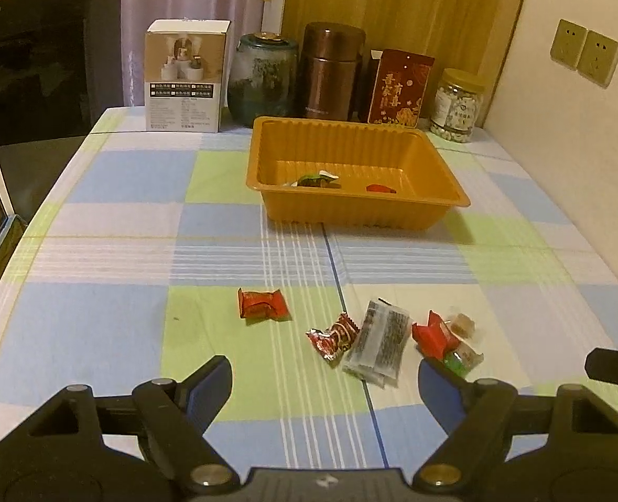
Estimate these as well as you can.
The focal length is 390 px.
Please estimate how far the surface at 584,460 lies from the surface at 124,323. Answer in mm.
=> That's roughly 368 millimeters.
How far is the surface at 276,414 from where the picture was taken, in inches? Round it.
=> 12 inches or so.
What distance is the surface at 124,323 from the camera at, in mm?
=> The camera is 339 millimeters from the surface at 124,323.
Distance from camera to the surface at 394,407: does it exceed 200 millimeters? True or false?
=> True.
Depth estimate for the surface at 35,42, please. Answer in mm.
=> Close to 611 millimeters.
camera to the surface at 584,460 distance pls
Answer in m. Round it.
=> Approximately 0.05 meters.
